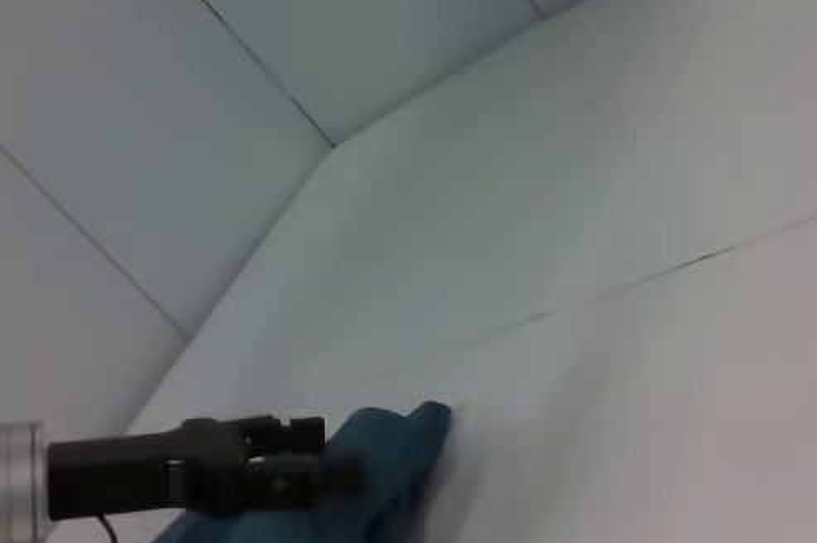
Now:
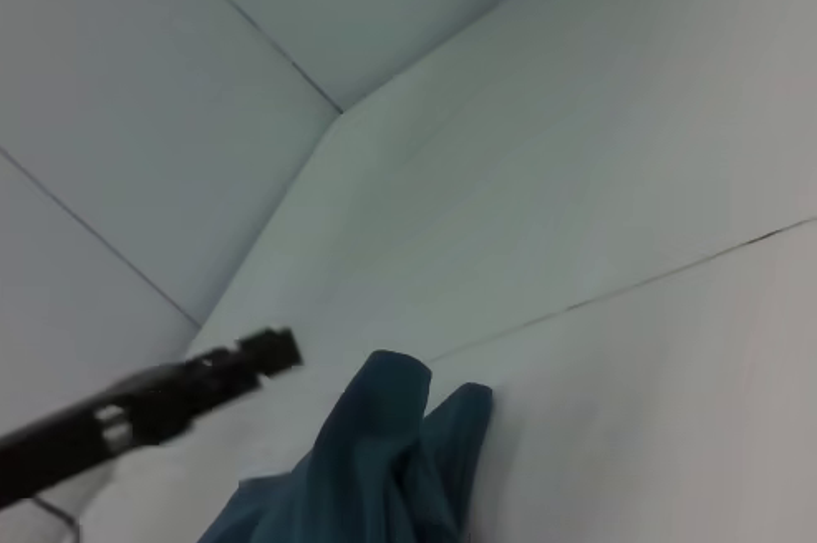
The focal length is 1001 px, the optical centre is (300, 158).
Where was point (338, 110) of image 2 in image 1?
[332, 144]
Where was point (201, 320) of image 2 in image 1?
[192, 331]
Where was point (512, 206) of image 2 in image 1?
[487, 234]
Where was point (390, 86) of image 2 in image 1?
[381, 124]
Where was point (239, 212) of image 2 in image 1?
[232, 234]
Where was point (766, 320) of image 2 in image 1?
[693, 331]
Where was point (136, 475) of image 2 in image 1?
hidden
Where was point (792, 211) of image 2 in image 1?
[724, 241]
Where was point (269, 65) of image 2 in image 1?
[268, 97]
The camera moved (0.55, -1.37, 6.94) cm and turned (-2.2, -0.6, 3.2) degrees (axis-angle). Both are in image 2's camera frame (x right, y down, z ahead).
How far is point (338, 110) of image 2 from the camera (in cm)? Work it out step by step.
Same point in image 1: (332, 144)
Lens distortion: small
Corrected for the turn = (332, 144) rotated by (2.2, 0.6, -3.2) degrees = (341, 103)
Parallax in y = 103 − 110 = -7 px, too small to triangulate
Depth ≈ 137.0 cm
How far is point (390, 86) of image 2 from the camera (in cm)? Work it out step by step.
Same point in image 1: (381, 124)
Lens distortion: small
Corrected for the turn = (381, 124) rotated by (2.2, 0.6, -3.2) degrees = (389, 81)
Parallax in y = 81 − 86 = -5 px, too small to triangulate
Depth ≈ 127.8 cm
